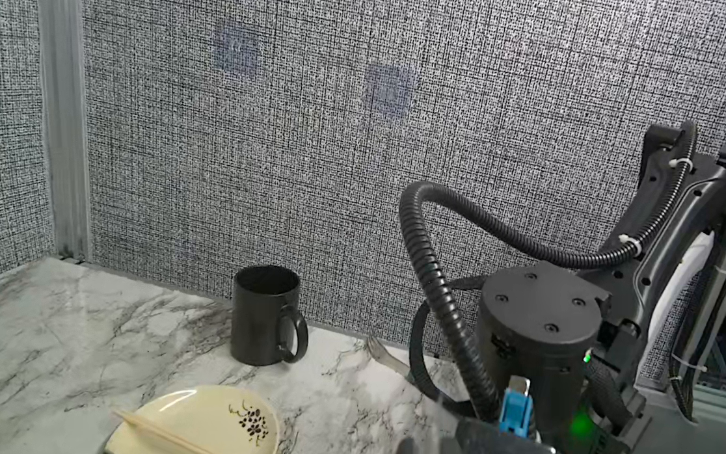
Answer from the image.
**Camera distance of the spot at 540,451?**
0.113 m

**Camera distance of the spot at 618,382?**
0.253 m

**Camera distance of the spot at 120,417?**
0.456 m

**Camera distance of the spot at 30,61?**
0.693 m

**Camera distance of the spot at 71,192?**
0.772 m

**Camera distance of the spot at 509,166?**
0.604 m

